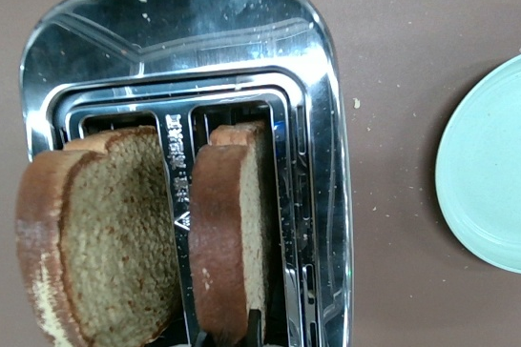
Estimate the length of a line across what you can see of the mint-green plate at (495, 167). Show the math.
Physical span ≈ 17.5 cm
Opposite edges: (496, 69), (496, 265)
Span in the image = 265 − 69 = 196 px
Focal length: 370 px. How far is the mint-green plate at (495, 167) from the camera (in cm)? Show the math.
Distance = focal length × physical span / span in the image = 370 × 17.5 / 196 = 33.0 cm
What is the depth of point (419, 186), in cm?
34.8
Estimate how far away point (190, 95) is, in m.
0.164
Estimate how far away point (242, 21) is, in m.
0.155
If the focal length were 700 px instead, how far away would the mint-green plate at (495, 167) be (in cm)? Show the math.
Distance = focal length × physical span / span in the image = 700 × 17.5 / 196 = 62.5 cm
